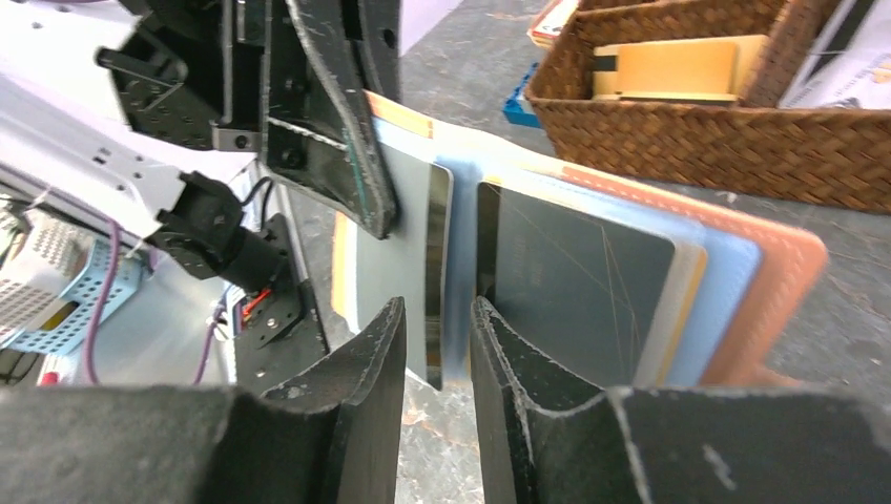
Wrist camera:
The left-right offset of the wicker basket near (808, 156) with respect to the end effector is eight inches right.
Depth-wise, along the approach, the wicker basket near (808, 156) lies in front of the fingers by four inches.
